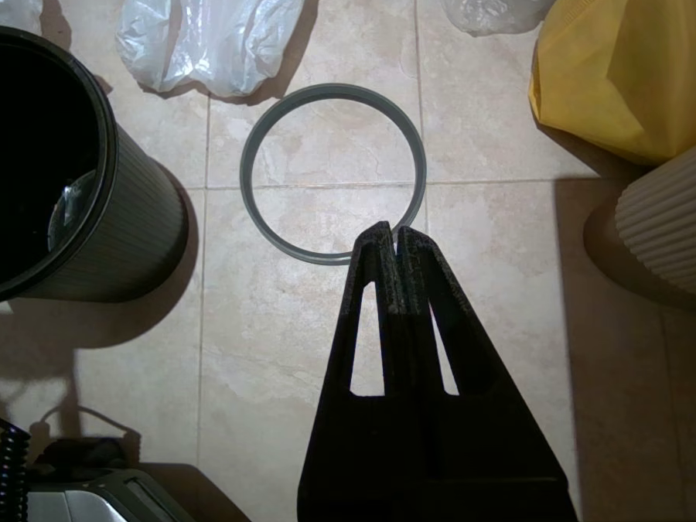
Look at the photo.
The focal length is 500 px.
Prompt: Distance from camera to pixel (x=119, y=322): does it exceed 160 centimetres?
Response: No

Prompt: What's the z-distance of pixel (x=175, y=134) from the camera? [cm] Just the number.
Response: 71.5

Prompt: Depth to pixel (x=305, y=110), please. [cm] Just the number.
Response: 70.8

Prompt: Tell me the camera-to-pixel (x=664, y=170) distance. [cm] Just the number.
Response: 48.7

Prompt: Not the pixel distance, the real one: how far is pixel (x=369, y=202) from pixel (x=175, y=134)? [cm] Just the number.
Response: 29.4

